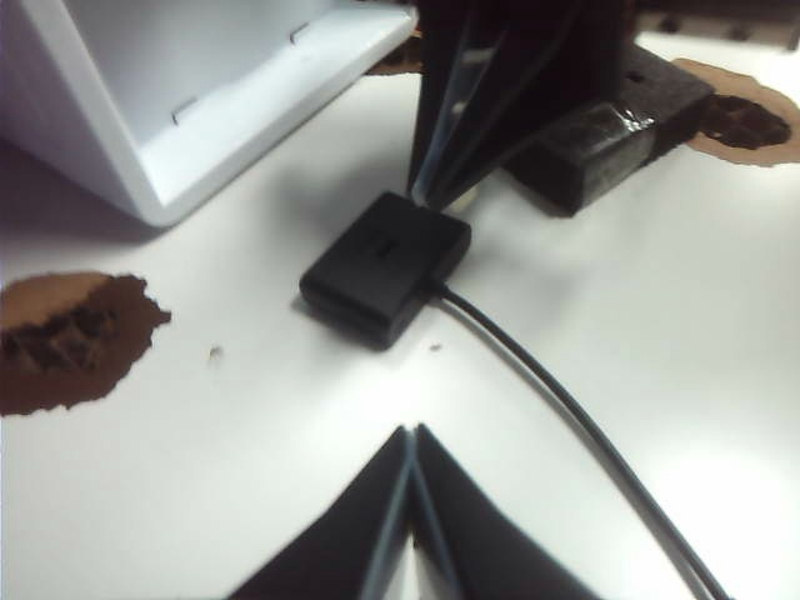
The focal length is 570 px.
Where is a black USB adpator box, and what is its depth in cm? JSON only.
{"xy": [368, 284], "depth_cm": 25.0}
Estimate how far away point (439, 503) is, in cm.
7.8
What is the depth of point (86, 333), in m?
0.28
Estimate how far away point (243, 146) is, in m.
0.33
